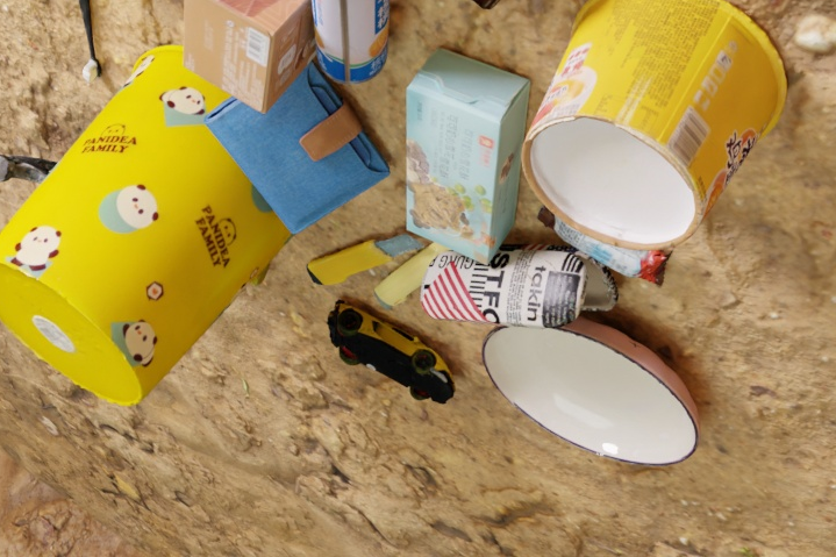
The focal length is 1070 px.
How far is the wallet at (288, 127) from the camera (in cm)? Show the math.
Opposite edges: (231, 97), (317, 221)
True size ≈ 12.5 cm
Size in the image = sqrt((317 - 231)^2 + (221 - 97)^2) = 151 px
Depth = focal length * true size / size in the image = 1070 * 12.5 / 151 = 88.6 cm
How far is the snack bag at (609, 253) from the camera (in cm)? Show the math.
Opposite edges: (538, 217), (666, 262)
True size ≈ 10.2 cm
Size in the image = sqrt((666 - 538)^2 + (262 - 217)^2) = 136 px
Depth = focal length * true size / size in the image = 1070 * 10.2 / 136 = 80.2 cm
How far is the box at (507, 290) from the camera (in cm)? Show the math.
Opposite edges: (420, 286), (617, 286)
True size ≈ 16.1 cm
Size in the image = 617 - 420 = 197 px
Depth = focal length * true size / size in the image = 1070 * 16.1 / 197 = 87.4 cm
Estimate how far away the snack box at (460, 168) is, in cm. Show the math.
Opposite edges: (471, 58), (449, 249)
True size ≈ 14.6 cm
Size in the image = sqrt((471 - 449)^2 + (249 - 58)^2) = 192 px
Depth = focal length * true size / size in the image = 1070 * 14.6 / 192 = 81.4 cm
